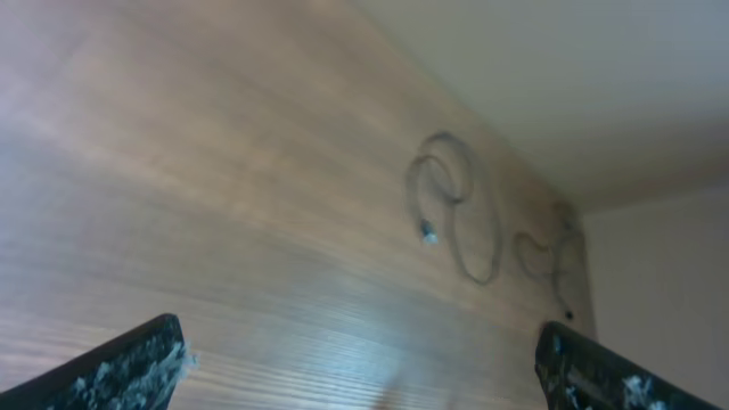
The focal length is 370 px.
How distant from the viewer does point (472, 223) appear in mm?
637

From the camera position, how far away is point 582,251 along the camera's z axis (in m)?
0.973

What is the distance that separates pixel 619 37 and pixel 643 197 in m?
0.550

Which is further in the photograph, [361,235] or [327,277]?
[361,235]

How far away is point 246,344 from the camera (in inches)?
13.12

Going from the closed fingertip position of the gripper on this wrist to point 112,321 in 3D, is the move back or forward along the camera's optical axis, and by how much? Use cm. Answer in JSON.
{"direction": "forward", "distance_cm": 17.6}

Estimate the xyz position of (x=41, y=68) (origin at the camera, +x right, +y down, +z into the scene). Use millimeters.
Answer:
(-247, -105, 279)

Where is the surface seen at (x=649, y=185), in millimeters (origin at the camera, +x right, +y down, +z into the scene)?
(682, -51, 875)

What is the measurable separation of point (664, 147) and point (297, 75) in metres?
0.762

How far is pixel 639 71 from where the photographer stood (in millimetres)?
599

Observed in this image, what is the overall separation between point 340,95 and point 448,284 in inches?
12.35

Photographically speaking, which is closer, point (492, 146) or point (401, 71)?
point (401, 71)

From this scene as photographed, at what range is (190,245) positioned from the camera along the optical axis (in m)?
0.322

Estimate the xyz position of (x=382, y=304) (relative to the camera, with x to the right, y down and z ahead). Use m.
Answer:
(0.021, 0.121, 0.454)

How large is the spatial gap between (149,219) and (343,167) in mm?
228

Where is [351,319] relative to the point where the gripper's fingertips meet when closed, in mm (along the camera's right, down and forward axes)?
(-15, 94, 323)

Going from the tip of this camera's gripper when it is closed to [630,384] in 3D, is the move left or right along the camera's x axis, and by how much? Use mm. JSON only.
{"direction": "right", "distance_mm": 48}

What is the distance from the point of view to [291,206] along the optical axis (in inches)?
15.72

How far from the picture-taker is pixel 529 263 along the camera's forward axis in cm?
74.5

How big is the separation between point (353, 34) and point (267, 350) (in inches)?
17.33

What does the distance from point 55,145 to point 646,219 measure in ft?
3.867

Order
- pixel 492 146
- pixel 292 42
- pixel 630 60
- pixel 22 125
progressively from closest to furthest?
pixel 22 125
pixel 292 42
pixel 630 60
pixel 492 146

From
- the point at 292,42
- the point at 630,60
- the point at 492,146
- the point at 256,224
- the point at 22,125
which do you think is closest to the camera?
the point at 22,125

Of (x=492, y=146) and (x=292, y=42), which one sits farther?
(x=492, y=146)

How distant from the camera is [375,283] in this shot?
1.493 ft

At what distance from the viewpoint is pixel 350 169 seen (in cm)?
47.2

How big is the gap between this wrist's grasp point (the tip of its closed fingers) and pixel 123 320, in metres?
0.261
